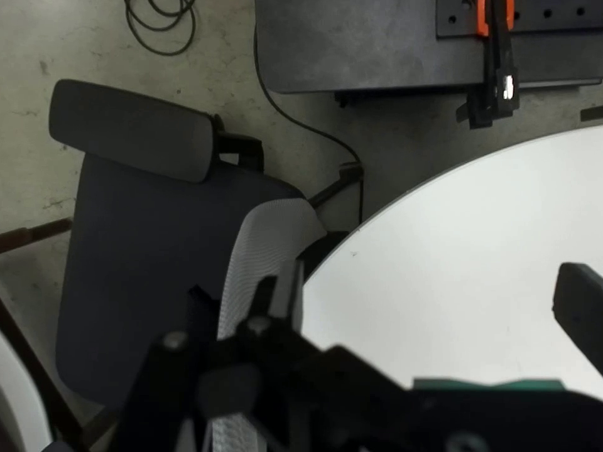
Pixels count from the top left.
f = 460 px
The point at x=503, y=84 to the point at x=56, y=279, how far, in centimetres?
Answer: 154.3 cm
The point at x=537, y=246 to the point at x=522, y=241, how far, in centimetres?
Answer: 1.7 cm
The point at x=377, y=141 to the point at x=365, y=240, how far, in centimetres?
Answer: 82.1 cm
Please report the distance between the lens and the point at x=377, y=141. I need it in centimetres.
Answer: 125.9 cm
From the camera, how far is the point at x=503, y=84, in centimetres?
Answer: 35.6 cm
